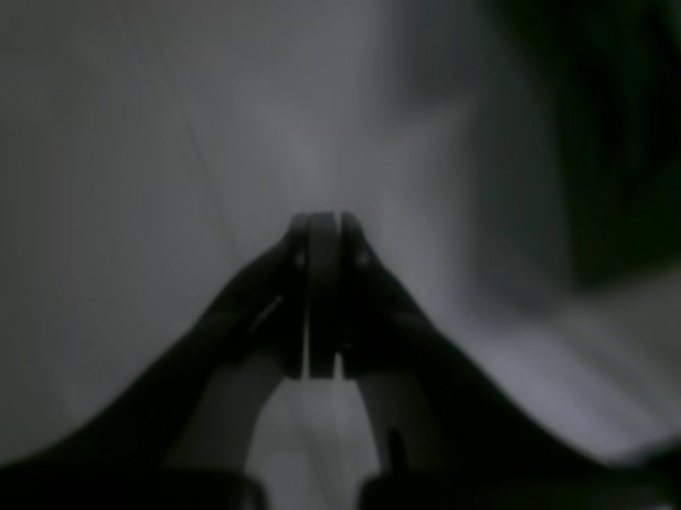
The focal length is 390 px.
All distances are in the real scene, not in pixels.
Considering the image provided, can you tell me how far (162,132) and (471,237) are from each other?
0.390 ft

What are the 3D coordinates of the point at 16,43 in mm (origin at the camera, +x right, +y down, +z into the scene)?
(-123, -80, 139)

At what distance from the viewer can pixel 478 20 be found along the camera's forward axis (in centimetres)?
13.7

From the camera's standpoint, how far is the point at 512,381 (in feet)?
0.470

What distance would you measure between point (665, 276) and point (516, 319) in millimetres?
54

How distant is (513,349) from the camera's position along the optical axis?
0.469ft

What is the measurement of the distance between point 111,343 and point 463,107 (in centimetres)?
15.9

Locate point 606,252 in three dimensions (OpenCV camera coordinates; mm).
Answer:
(94, -1, 141)

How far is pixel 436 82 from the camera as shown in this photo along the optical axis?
0.138 meters

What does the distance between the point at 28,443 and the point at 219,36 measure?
0.177m

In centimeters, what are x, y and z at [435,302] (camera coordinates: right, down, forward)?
(3.4, 1.7, 14.2)

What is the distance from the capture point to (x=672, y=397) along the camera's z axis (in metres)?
0.141

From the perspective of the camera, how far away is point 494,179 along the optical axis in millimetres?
140

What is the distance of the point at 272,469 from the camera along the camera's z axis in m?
0.149

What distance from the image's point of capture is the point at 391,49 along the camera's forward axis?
136mm

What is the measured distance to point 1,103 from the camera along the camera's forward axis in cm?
14.0

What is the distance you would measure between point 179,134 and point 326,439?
0.128 metres
